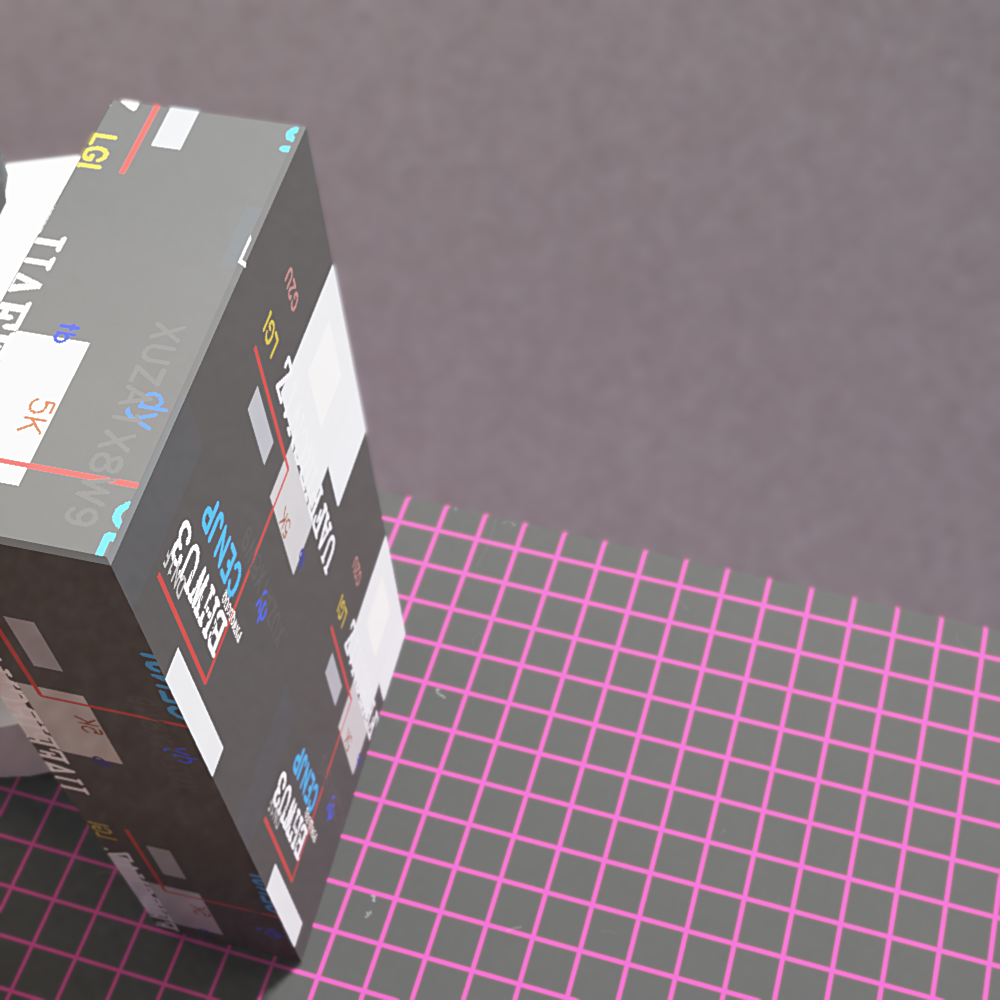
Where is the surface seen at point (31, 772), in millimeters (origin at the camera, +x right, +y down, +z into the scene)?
(-116, 68, 385)

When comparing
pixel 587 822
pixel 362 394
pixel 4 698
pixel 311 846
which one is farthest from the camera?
pixel 362 394

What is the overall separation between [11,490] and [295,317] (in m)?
0.070

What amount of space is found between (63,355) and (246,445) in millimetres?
37

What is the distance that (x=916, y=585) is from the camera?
952 millimetres

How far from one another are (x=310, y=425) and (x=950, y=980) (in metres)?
0.194

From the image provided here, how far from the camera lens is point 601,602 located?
41.1 cm

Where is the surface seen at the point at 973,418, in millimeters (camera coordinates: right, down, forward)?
(248, -43, 812)

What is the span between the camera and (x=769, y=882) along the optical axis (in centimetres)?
36.7

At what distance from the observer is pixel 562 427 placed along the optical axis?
0.926 meters

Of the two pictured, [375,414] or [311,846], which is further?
[375,414]

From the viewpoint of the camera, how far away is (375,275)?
0.860 meters

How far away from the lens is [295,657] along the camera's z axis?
312mm

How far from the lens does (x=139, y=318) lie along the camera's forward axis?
9.40 inches

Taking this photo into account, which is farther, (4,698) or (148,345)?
(4,698)

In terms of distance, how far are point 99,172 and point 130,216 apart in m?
0.012

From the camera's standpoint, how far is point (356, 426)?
326 millimetres

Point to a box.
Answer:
(193,521)
